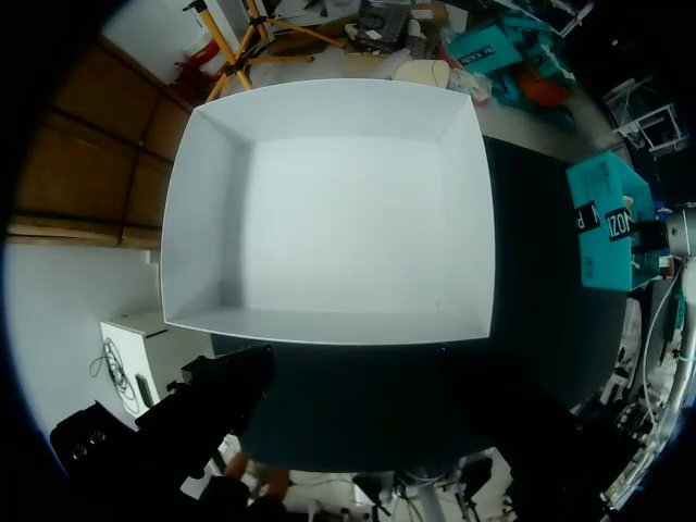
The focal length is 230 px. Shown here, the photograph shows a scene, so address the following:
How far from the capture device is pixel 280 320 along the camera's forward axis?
0.281 metres

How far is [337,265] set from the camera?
1.127 feet

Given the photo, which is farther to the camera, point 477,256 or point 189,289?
point 189,289

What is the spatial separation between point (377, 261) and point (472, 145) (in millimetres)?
213

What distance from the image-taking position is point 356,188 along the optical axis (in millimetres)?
342

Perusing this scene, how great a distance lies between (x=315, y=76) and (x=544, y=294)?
159.4cm

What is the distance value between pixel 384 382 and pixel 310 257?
0.236 metres

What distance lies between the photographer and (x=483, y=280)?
221 mm

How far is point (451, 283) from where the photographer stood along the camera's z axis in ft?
1.014

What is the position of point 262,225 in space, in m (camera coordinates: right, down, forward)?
(-0.147, -0.068, 0.343)

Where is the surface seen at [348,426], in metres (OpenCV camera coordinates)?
(-0.011, 0.290, 0.348)

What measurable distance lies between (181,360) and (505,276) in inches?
42.79

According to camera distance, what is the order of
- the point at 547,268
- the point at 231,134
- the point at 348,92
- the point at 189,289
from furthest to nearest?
the point at 547,268 → the point at 231,134 → the point at 189,289 → the point at 348,92

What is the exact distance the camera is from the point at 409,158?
34.1cm

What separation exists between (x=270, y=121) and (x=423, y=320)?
372 millimetres

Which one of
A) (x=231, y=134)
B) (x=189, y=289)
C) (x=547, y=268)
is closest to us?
(x=189, y=289)

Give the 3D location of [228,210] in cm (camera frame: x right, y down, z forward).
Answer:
(-21.5, -9.9, 34.3)

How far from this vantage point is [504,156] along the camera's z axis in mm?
343

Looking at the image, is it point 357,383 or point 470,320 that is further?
point 357,383

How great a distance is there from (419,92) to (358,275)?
0.892 feet

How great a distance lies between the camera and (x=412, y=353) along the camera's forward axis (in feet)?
1.135

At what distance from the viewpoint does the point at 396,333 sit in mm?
238

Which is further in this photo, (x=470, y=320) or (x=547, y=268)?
(x=547, y=268)
